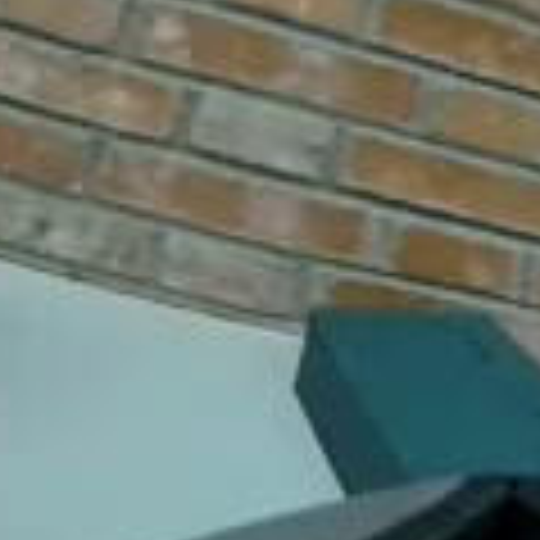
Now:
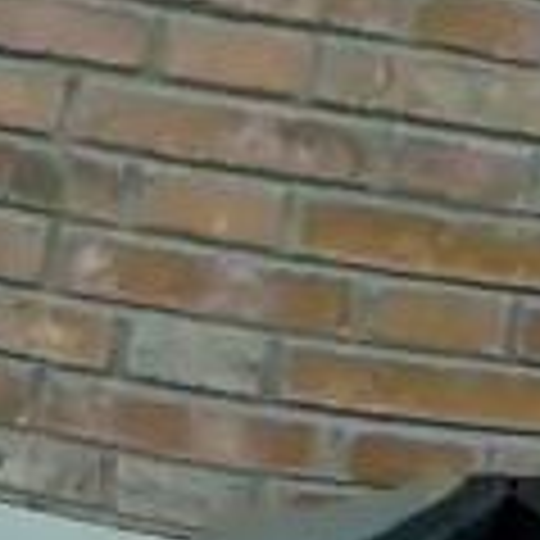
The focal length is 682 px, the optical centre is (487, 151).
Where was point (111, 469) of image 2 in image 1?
[160, 243]
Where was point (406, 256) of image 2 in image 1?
[476, 58]
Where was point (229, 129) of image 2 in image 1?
out of view
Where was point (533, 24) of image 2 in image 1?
out of view
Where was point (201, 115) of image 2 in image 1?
out of view
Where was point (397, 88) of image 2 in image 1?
out of view
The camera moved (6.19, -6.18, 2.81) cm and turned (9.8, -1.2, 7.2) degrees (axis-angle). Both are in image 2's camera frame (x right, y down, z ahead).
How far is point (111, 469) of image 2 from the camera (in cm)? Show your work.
Match in image 1: (160, 243)
Lens distortion: too large to triangulate
Depth ~ 48.2 cm
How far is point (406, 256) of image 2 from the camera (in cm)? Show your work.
Match in image 1: (476, 58)
Lens distortion: small
Without the rotation = (476, 58) rotated by (-9.8, 1.2, -7.2) degrees = (486, 176)
Disparity in x = 486 - 406 = 80 px
Pixels from centre = 486 - 487 = -1 px
Depth = (focal length * move right - pixels from centre * move ahead) / disparity = (682 * 6.19 - (-1) * 2.81) / 80 = (4221.58 - (-2.81)) / 80 = 4224.39 / 80 = 52.8 cm
